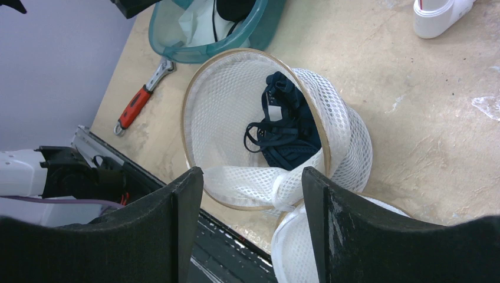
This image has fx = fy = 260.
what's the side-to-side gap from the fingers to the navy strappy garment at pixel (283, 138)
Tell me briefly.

From here, 0.037 meters right.

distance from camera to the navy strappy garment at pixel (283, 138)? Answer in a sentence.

I'd estimate 0.316 meters.

